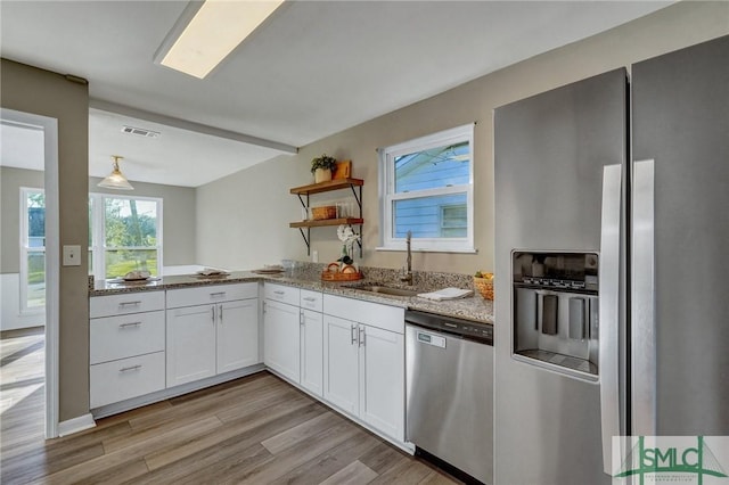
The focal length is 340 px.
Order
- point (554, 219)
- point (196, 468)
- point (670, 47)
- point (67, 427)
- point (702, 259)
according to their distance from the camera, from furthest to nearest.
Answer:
point (67, 427) → point (196, 468) → point (670, 47) → point (554, 219) → point (702, 259)

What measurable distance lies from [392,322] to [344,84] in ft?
5.48

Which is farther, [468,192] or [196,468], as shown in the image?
[468,192]

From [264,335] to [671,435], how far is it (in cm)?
291

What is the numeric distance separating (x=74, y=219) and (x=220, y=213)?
3345 millimetres

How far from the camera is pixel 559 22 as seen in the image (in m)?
1.73

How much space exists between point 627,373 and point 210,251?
19.6 ft

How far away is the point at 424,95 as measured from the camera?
8.43ft

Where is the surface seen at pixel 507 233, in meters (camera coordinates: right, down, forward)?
(0.62, -0.04, 1.47)

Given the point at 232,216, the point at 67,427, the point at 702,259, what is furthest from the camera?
the point at 232,216

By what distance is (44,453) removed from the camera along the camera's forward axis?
2035mm

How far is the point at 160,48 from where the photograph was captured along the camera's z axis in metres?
1.92

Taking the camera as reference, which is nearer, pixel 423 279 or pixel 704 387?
pixel 704 387

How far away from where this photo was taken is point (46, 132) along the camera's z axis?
7.20 feet

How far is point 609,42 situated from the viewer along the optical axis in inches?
70.4

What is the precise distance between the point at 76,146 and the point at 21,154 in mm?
2847

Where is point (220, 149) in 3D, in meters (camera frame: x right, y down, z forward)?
(-1.67, -1.07, 3.92)

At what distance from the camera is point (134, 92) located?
250 centimetres

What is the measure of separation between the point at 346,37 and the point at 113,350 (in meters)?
2.66

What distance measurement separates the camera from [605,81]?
3.94 ft

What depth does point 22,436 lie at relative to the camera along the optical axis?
2191mm

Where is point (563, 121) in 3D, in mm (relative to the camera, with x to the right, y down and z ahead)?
(760, -464, 1298)

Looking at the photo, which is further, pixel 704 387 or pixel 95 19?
pixel 95 19
